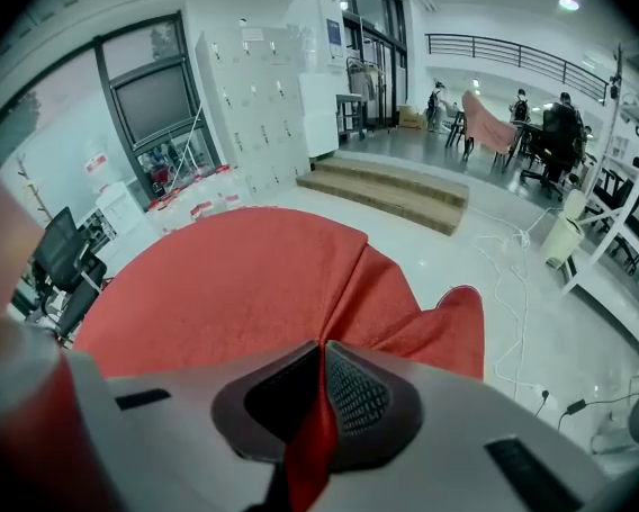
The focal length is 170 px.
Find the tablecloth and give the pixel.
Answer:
(245, 293)

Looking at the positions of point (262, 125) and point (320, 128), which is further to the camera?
point (320, 128)

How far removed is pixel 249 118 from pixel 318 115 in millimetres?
844

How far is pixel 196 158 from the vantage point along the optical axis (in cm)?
173.6

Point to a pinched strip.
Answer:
[313, 451]

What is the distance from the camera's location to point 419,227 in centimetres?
116.0

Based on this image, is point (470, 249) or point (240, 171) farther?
point (240, 171)

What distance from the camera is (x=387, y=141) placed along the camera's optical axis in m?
2.270

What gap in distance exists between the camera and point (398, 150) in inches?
71.74

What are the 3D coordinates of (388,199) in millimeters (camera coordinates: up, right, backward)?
(472, 573, -1320)

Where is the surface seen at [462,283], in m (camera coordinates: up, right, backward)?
(-0.150, 0.812, -0.780)

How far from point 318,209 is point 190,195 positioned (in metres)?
1.275

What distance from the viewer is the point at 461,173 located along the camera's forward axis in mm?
1218

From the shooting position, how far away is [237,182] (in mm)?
1468

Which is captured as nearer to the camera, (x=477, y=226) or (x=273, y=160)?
(x=477, y=226)

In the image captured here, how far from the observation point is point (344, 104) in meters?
2.219

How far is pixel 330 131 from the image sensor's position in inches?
73.36

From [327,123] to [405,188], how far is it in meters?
1.281

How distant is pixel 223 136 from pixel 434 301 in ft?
7.079
